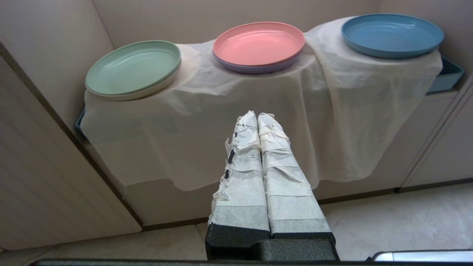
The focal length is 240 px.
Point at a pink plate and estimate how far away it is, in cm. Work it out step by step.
Position in the image: (260, 43)
Endpoints: (213, 47), (304, 40)
Apparent span = √((304 - 213)² + (47 - 40)²) = 91 px
Real span ≈ 20.2 cm
Distance from the camera = focal length × real span / apparent span = 240 × 20.2 / 91 = 53.3 cm
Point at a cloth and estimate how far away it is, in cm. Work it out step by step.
Position in the image: (342, 98)
Endpoints: (90, 141), (428, 87)
Apparent span = √((428 - 90)² + (141 - 87)²) = 342 px
Real span ≈ 69.4 cm
Distance from the camera = focal length × real span / apparent span = 240 × 69.4 / 342 = 48.7 cm
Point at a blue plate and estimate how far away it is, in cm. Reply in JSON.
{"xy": [391, 36], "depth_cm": 55.1}
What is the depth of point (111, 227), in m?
0.718
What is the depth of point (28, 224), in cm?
67.8
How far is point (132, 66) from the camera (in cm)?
53.5
